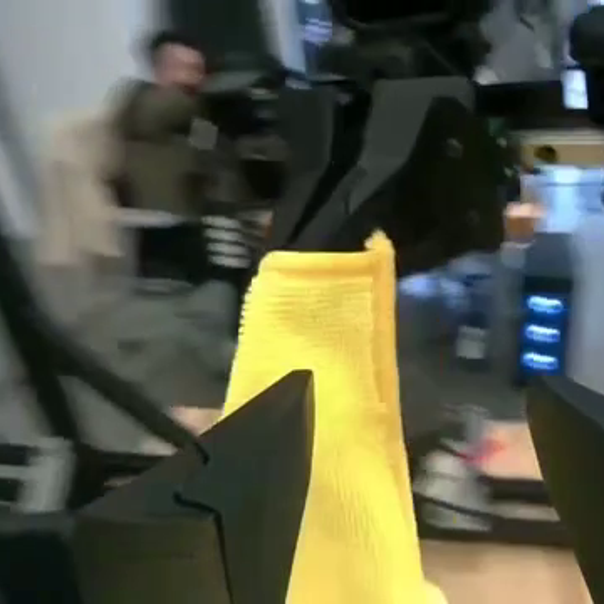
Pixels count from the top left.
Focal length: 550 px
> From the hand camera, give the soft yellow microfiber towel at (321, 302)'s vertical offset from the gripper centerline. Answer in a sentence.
Move 0.7 cm up.
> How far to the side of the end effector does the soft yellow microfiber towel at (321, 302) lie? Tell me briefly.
2.6 cm left, more or less.
